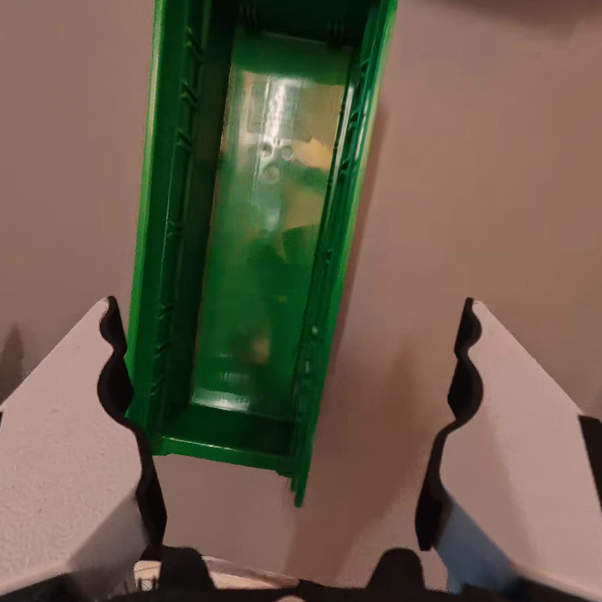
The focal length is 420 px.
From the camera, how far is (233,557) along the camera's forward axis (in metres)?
0.402

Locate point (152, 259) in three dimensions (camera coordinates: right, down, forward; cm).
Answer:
(-7.7, -2.1, 21.9)

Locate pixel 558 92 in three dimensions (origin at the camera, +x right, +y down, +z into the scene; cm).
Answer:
(19.5, -15.7, 33.8)

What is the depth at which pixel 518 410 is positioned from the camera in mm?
85

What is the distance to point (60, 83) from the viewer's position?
34.1cm

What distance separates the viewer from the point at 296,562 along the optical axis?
402mm

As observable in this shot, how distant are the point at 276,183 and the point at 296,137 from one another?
0.033 metres

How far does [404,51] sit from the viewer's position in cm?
33.6

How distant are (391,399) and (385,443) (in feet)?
0.142

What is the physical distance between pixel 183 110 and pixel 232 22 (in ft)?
0.297

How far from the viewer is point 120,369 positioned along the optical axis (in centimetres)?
10.0

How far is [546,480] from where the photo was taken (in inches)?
2.76

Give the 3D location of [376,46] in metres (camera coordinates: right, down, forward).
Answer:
(0.035, -0.118, 0.207)

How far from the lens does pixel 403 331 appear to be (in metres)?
0.367

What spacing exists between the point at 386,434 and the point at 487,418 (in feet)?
1.041

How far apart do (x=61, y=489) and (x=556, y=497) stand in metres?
0.080

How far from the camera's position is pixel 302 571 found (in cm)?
40.3
